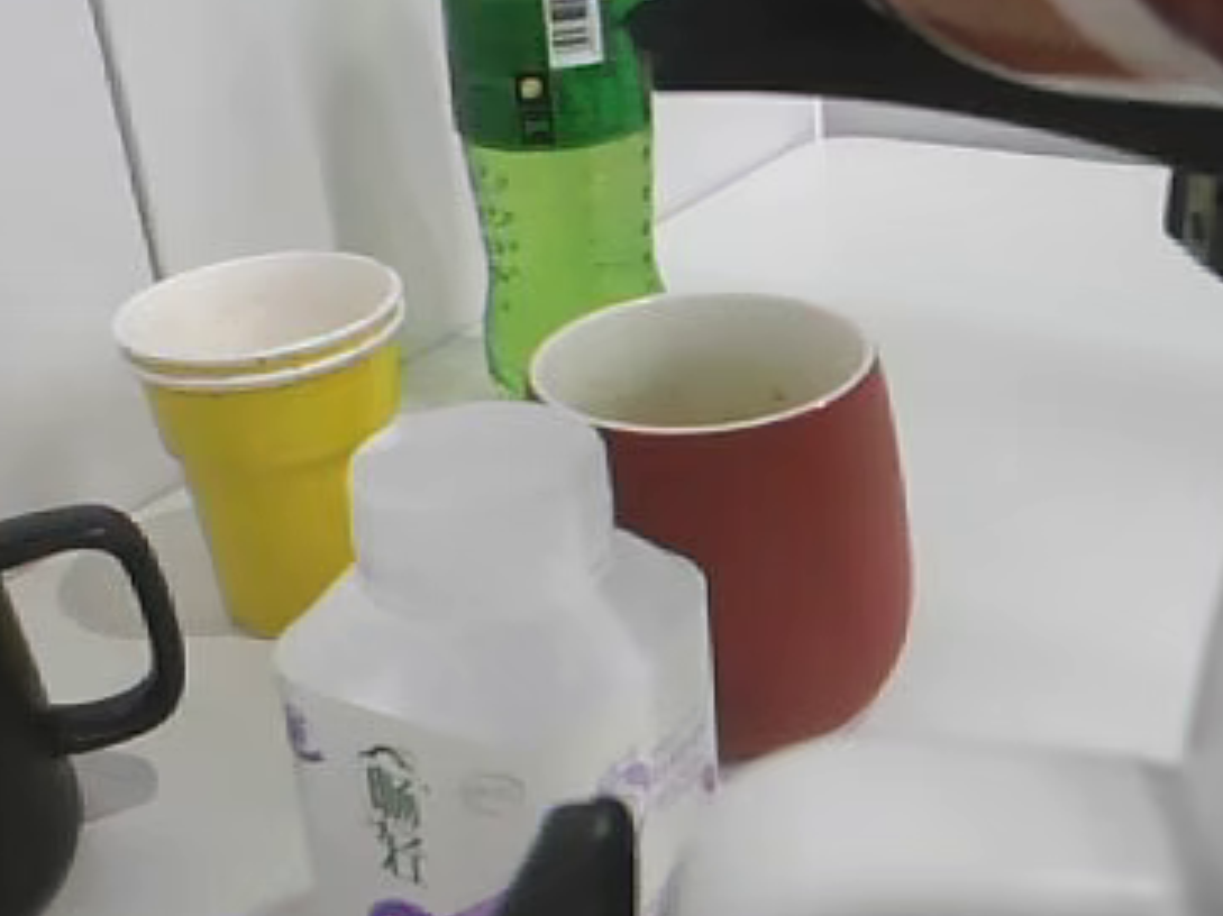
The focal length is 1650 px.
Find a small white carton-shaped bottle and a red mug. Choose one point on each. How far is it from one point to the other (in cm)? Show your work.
Small white carton-shaped bottle: pixel (493, 705), depth ≈ 23.7 cm
Red mug: pixel (729, 503), depth ≈ 33.7 cm
Offset in the image plane ≈ 4.8 cm
Depth offset = 33.7 - 23.7 = 10.0 cm
Straight-line distance = sqrt(offset in the image plane^2 + depth offset^2) = sqrt(4.8^2 + 10.0^2) = 11.1 cm
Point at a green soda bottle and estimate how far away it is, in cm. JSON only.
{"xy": [547, 48], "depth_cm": 47.4}
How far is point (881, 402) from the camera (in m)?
0.364
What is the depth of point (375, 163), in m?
0.565
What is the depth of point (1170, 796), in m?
0.087
